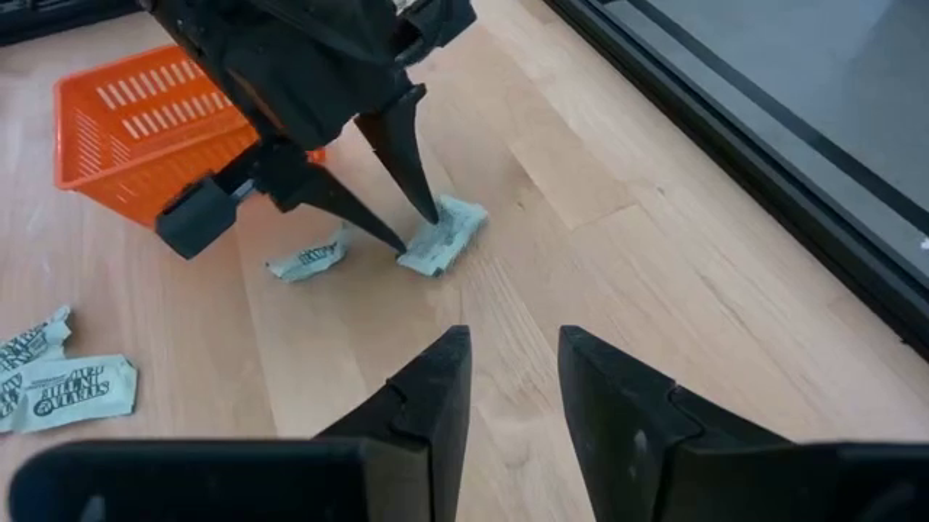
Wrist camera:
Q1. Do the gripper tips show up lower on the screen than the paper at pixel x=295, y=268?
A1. Yes.

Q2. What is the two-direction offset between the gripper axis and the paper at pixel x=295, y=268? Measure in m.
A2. Go 0.110 m left and 0.042 m down.

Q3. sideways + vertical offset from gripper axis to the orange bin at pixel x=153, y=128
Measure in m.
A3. Shift 0.241 m left and 0.029 m up.

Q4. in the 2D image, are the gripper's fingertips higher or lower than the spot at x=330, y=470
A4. In the 2D image, the gripper's fingertips appear higher than the spot at x=330, y=470.

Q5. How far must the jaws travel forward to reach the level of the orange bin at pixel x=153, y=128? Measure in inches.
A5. Looks like 10.1 in.

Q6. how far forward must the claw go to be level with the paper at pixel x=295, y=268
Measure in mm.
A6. About 156 mm along the axis.

